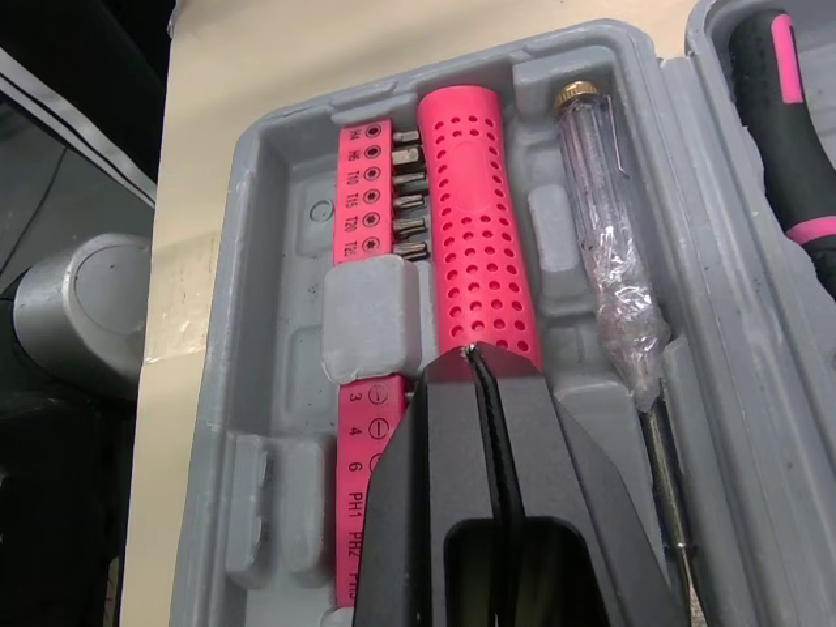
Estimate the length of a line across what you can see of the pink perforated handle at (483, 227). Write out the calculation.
Physical size ≈ 2.0 cm
Endpoints: (431, 235), (516, 223)
Apparent size = √((516 - 431)² + (235 - 223)²) = 86 px
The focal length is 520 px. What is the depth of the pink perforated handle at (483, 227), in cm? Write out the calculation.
Distance from the camera = focal length · physical size / apparent size = 520 · 2.0 / 86 = 12.1 cm
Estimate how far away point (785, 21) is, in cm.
12.1
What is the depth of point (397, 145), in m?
0.151
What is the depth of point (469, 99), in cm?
14.0
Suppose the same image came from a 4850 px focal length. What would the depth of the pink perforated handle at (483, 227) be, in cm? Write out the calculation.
Distance from the camera = focal length · physical size / apparent size = 4850 · 2.0 / 86 = 112.8 cm
